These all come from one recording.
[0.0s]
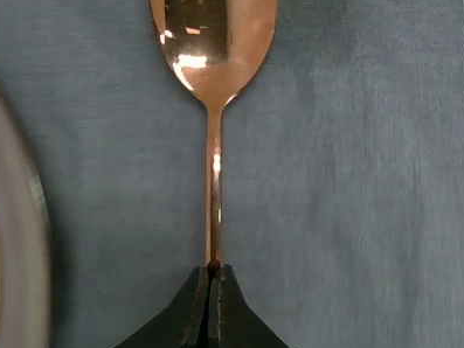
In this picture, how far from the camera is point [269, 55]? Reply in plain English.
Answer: Seen from the camera, point [269, 55] lies at a depth of 15.4 cm.
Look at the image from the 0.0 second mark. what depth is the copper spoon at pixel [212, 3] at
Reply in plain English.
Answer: Measured from the camera, the copper spoon at pixel [212, 3] is 14.5 cm away.
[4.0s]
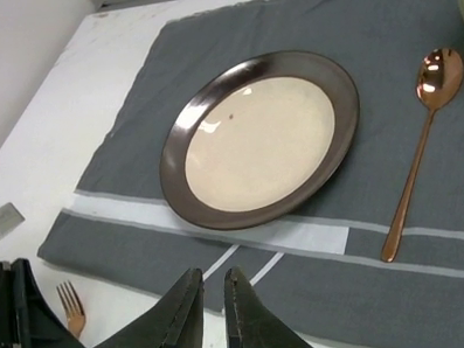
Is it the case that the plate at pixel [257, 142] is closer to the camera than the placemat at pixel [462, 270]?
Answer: No
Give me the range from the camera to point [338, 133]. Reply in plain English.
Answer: The range from the camera to point [338, 133] is 43.8 cm.
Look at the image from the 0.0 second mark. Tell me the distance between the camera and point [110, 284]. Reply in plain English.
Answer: The camera sees point [110, 284] at a depth of 15.8 cm.
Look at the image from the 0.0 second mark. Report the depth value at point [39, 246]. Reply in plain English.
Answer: The picture puts point [39, 246] at a depth of 13.9 cm.
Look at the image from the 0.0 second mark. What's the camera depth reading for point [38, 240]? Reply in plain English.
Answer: The estimated depth of point [38, 240] from the camera is 13.9 cm.
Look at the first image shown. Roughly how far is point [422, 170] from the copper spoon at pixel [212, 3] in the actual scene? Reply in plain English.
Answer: The vector from point [422, 170] to the copper spoon at pixel [212, 3] has a length of 8.5 cm.
